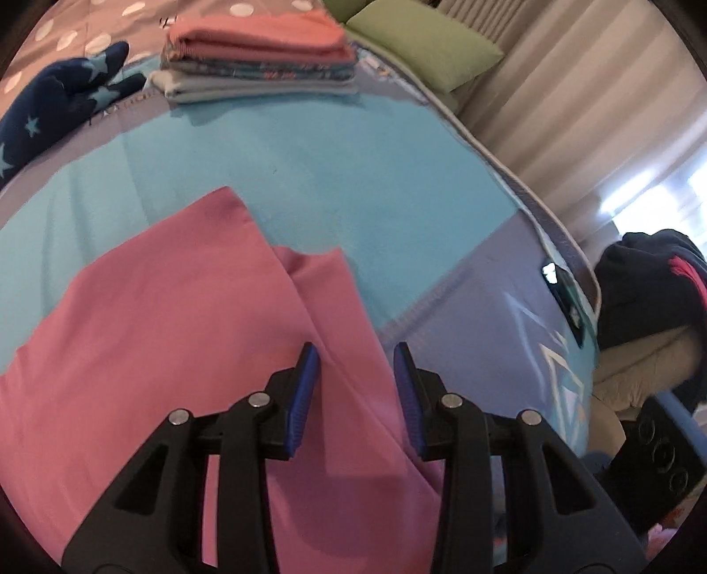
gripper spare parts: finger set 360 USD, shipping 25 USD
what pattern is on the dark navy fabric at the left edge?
Light-coloured stars
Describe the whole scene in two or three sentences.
A wrist or hand-held camera looks down at a bed where a pink cloth lies under the gripper's two fingers. Behind it are a neat stack of folded fabric, a navy fabric item and a green cushion. A dark phone-like device lies near the bed's right edge, with beige curtains and bright light beyond.
Depth to the bed cover near 335,177, please. Measure in centimeters.
In this image, the depth of the bed cover near 335,177 is roughly 19.1 centimeters.
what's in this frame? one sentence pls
A black and blue two-fingered gripper is over a pink piece of fabric spread on a bed, with a stack of folded fabric further back.
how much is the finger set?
360 USD
